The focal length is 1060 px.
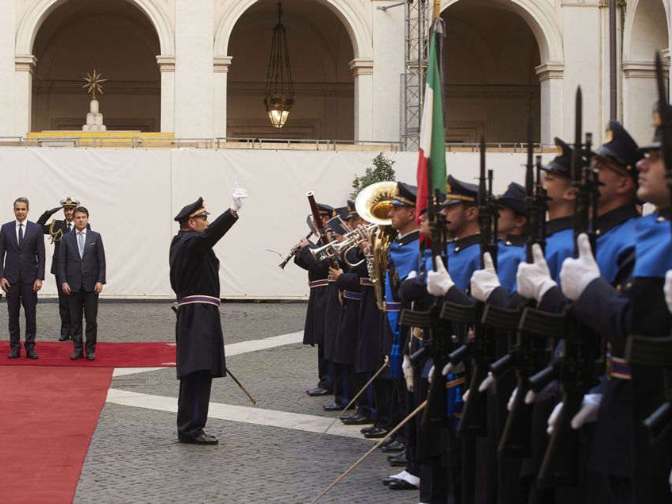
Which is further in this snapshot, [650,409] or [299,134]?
[299,134]

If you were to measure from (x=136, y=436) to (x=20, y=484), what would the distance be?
1.62 metres

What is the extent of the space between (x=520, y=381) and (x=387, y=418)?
3.98m

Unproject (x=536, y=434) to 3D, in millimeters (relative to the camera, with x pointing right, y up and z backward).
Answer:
(794, -721, -4185)

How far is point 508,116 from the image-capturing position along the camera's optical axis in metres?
28.8

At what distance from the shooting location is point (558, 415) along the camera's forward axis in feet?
12.4

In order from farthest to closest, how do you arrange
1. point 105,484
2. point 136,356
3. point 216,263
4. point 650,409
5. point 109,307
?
point 109,307 → point 136,356 → point 216,263 → point 105,484 → point 650,409

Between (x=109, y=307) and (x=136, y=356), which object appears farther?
(x=109, y=307)

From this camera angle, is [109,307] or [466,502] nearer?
[466,502]

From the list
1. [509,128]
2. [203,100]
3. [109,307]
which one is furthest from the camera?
[509,128]

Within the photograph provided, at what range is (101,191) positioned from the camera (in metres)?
19.1

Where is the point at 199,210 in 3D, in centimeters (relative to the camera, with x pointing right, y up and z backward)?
(-105, 32, -815)

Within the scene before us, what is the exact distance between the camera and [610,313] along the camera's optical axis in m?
3.43

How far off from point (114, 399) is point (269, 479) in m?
3.42

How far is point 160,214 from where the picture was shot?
19182 millimetres

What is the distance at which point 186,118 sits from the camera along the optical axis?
21.8 m

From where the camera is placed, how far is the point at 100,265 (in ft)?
40.9

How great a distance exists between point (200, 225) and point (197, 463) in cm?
193

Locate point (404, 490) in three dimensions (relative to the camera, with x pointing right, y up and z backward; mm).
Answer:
(409, -1428, -6356)

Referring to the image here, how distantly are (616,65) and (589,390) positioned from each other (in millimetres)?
18215

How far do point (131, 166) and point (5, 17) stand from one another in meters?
5.20

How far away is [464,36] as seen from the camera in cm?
2875

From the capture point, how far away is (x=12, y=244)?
1233 cm
